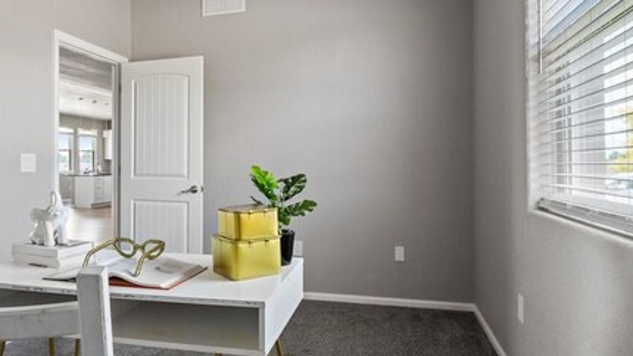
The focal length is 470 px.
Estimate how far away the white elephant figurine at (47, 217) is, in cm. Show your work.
Edges: (51, 192), (51, 247)
Real span ≈ 17.9 cm
Apparent span = 247 - 192 = 55 px
Depth = focal length · real span / apparent span = 470 · 17.9 / 55 = 153.0 cm
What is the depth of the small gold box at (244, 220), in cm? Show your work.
Edges: (217, 223), (278, 220)
Real span ≈ 17.0 cm
Apparent span = √((278 - 217)² + (223 - 220)²) = 61 px
Depth = focal length · real span / apparent span = 470 · 17.0 / 61 = 131.0 cm
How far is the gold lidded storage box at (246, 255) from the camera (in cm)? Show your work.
Edges: (212, 257), (281, 259)
Real span ≈ 19.3 cm
Apparent span = √((281 - 212)² + (259 - 257)²) = 69 px
Depth = focal length · real span / apparent span = 470 · 19.3 / 69 = 131.5 cm
